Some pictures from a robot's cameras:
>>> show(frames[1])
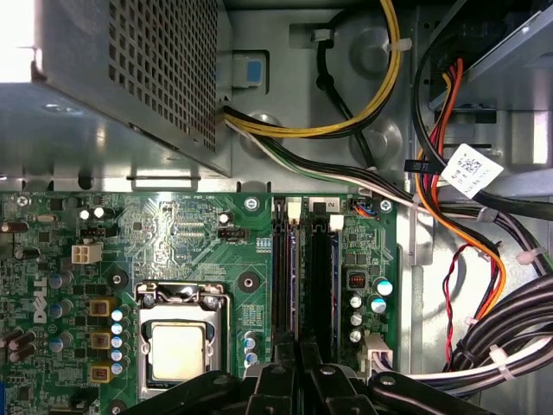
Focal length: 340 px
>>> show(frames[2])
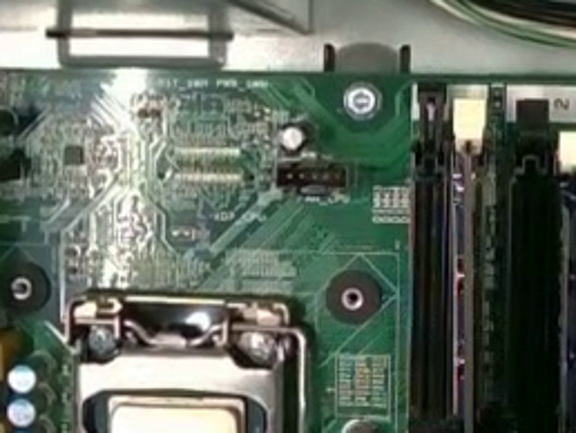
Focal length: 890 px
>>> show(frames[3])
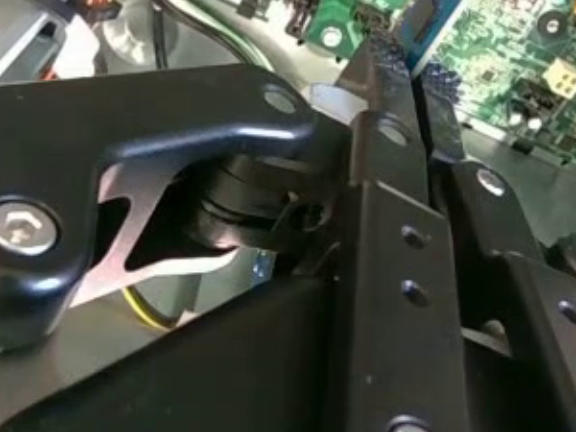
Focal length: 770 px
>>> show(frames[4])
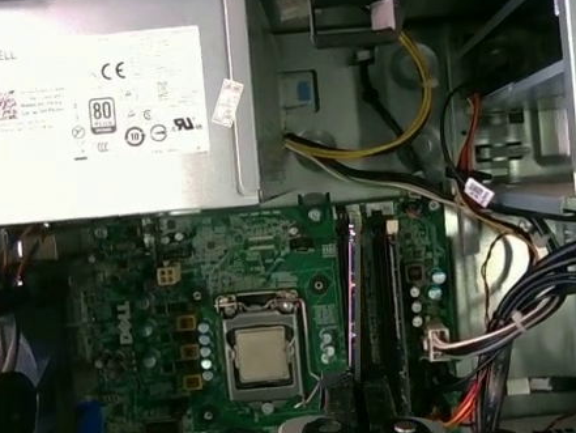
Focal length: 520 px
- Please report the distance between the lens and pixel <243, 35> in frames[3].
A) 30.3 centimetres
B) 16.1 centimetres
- A) 30.3 centimetres
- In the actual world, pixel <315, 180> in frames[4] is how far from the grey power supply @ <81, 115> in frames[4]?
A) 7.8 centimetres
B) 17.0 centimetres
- B) 17.0 centimetres
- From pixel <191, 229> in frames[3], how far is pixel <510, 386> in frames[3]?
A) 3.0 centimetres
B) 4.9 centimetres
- B) 4.9 centimetres
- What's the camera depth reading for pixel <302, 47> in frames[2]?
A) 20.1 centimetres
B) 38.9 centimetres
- A) 20.1 centimetres
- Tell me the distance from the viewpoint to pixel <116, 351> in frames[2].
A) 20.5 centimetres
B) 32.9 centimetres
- A) 20.5 centimetres
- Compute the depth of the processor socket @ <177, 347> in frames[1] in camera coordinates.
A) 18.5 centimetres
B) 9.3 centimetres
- A) 18.5 centimetres
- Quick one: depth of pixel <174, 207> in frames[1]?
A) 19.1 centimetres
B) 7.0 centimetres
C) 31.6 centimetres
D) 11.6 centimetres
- A) 19.1 centimetres
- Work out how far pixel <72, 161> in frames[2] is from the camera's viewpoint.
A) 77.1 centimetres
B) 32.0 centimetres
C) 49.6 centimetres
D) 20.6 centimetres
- D) 20.6 centimetres
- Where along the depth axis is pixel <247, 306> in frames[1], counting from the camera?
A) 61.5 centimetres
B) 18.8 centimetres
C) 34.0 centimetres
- B) 18.8 centimetres
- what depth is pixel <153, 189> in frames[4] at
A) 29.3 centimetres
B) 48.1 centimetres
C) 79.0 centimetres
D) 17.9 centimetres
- D) 17.9 centimetres
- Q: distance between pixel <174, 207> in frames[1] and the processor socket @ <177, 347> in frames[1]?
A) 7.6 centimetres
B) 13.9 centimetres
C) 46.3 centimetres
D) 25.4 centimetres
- A) 7.6 centimetres
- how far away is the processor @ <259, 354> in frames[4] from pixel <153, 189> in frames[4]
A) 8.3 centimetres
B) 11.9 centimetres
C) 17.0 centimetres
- C) 17.0 centimetres
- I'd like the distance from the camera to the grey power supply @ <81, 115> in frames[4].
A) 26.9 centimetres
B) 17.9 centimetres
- B) 17.9 centimetres
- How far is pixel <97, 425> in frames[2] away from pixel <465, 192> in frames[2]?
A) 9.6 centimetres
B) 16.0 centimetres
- A) 9.6 centimetres
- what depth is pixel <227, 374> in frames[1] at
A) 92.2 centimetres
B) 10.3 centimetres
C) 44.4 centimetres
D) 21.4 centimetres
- B) 10.3 centimetres
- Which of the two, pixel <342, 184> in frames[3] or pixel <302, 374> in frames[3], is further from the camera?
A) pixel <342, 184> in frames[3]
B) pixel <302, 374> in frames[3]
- A) pixel <342, 184> in frames[3]
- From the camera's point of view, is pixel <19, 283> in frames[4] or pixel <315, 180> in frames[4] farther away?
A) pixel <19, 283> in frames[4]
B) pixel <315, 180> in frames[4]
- B) pixel <315, 180> in frames[4]
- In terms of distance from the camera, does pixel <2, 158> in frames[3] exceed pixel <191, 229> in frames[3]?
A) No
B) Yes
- A) No
